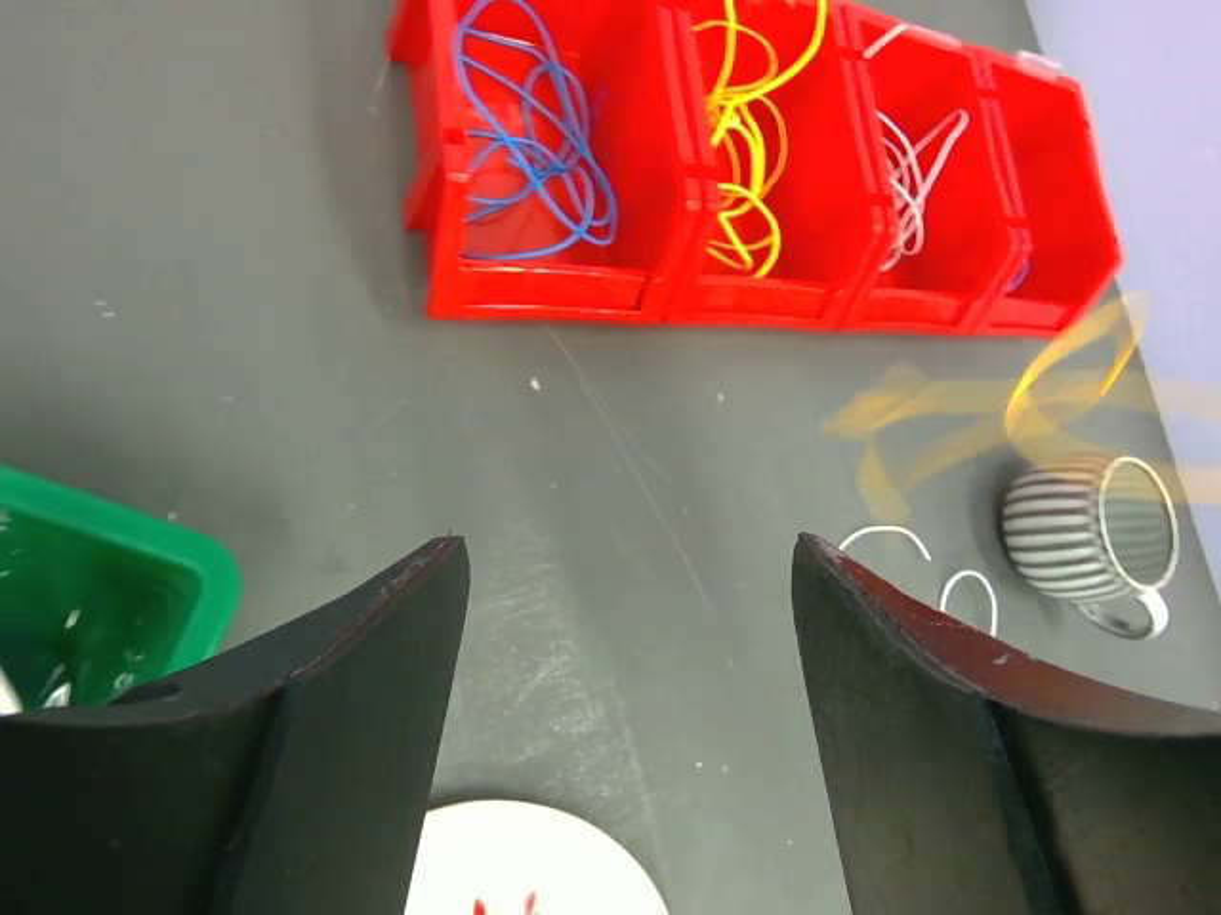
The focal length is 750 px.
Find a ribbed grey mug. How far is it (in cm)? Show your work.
Pixel: (1088, 519)
Opposite edges: (1006, 546), (1178, 546)
Size in the image = 1178 - 1006 = 172 px
Real size ≈ 11.0 cm
Depth = focal length · real size / size in the image = 750 · 11.0 / 172 = 48.0 cm
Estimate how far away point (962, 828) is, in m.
0.073
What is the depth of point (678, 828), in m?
0.368
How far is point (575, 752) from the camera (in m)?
0.350
